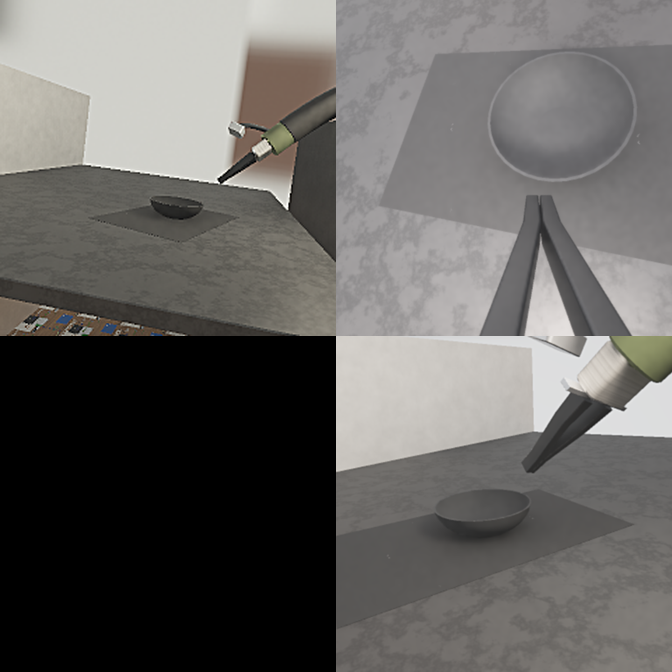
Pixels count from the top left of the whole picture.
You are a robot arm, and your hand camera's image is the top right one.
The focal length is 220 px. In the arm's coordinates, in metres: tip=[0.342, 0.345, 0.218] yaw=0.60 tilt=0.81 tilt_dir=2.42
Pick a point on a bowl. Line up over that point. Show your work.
Bowl: at (562, 116)
Where the gripper would land if lowered straight down: (558, 223)
Offset right in the image ≈ 0.013 m
Offset up in the image ≈ 0.132 m
Image right, in the arm's axes = (cos(yaw), sin(yaw)) = (cos(0.60), sin(0.60)) = (0.825, 0.565)
Image up, in the arm's axes = (-sin(yaw), cos(yaw)) = (-0.565, 0.825)
Move = offset right * image right + offset up * image up = 0.013 * (0.825, 0.565) + 0.132 * (-0.565, 0.825) = (-0.064, 0.116) m
Target = tip + move = (0.342, 0.345) + (-0.064, 0.116) = (0.278, 0.461) m
Distance to move = sqrt((-0.064)^2 + 0.116^2) = 0.132 m
Lined up already (within 0.02 m)? 0.132 >= 0.02, so no
